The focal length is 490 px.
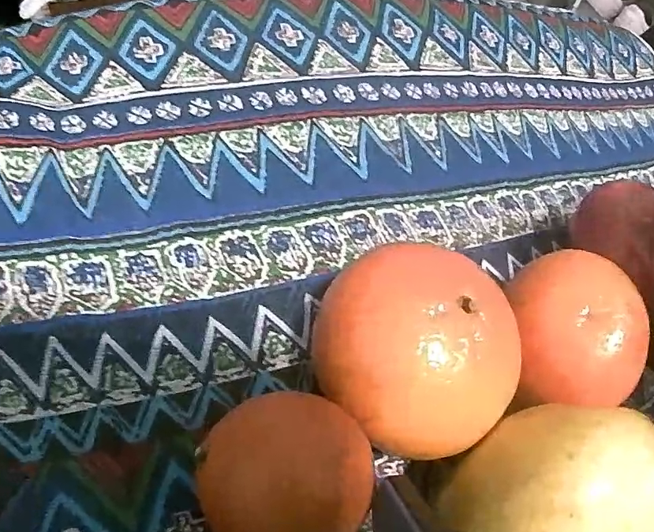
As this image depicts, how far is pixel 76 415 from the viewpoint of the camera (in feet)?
0.401

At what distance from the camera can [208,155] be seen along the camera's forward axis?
19.4 cm

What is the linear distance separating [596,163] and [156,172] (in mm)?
270

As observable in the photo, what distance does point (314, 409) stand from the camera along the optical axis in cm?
11.7

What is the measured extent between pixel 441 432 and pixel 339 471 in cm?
3.2

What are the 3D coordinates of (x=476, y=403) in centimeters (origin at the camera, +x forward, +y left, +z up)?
(12.5, -4.2, -3.5)

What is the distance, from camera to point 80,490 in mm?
111

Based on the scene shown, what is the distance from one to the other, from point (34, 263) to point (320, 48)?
0.180m

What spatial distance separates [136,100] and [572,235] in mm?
203

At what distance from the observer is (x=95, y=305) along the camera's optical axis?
0.142 meters

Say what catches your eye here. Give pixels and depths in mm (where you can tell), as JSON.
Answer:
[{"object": "patterned tablecloth", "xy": [208, 195], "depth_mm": 184}, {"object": "red apple", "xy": [638, 250]}]

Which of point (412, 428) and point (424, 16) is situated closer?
point (412, 428)

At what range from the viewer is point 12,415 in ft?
0.368

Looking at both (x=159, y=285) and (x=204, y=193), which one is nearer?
(x=159, y=285)

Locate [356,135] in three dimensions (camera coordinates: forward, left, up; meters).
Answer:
(0.226, -0.016, 0.062)

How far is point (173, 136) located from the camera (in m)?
0.193

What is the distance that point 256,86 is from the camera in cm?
22.0

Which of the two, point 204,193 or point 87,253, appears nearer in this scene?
point 87,253
